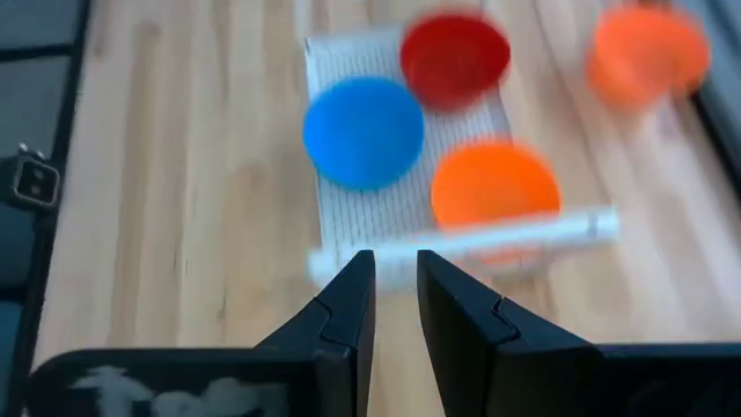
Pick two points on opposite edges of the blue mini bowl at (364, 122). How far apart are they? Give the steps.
True size ≈ 12.0 cm
Edge pixels: (303, 133), (423, 133)
Size in the image = 423 - 303 = 120 px
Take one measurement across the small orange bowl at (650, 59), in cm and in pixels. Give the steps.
True size ≈ 11.7 cm
Edge pixels: (592, 51), (708, 64)
Size in the image = sqrt((708 - 592)^2 + (64 - 51)^2) = 117 px
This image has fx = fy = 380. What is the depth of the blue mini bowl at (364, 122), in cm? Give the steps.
Depth = focal length * true size / size in the image = 380 * 12.0 / 120 = 38.0 cm
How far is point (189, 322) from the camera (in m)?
0.367
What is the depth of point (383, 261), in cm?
24.5
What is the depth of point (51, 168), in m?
0.403
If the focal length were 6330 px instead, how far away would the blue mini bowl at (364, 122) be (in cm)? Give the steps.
Depth = focal length * true size / size in the image = 6330 * 12.0 / 120 = 633.0 cm
